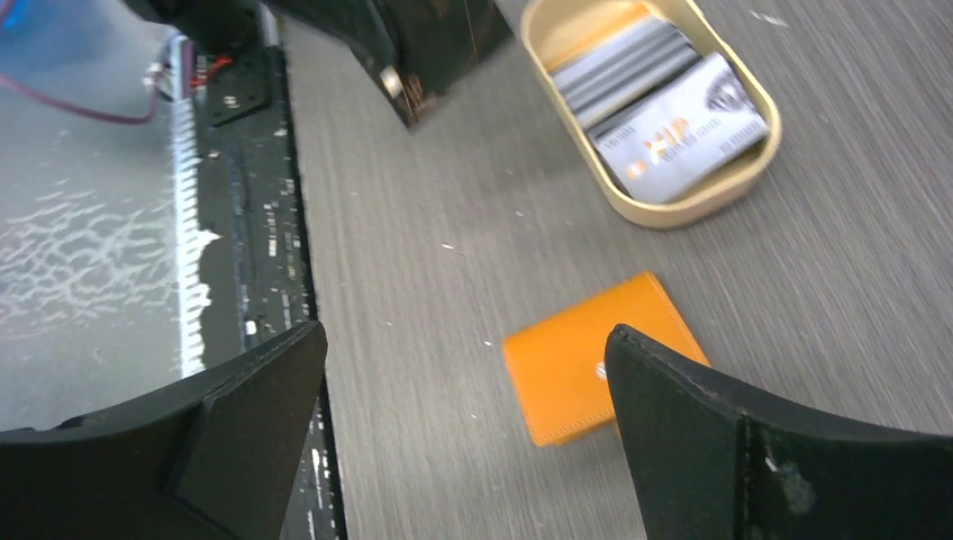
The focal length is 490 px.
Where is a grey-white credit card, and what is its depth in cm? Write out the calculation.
Location: (696, 124)
Endpoints: (617, 179), (744, 90)
Apparent size = √((744 - 617)² + (179 - 90)²) = 155 px
Real size ≈ 8.7 cm
Depth = focal length × real size / apparent size = 490 × 8.7 / 155 = 27.5 cm
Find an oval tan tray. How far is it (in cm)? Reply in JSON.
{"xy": [557, 23], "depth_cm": 36.1}
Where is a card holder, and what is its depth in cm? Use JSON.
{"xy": [554, 351], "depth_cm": 29.1}
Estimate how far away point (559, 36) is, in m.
0.368
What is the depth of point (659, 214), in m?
0.285
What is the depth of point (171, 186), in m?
0.467
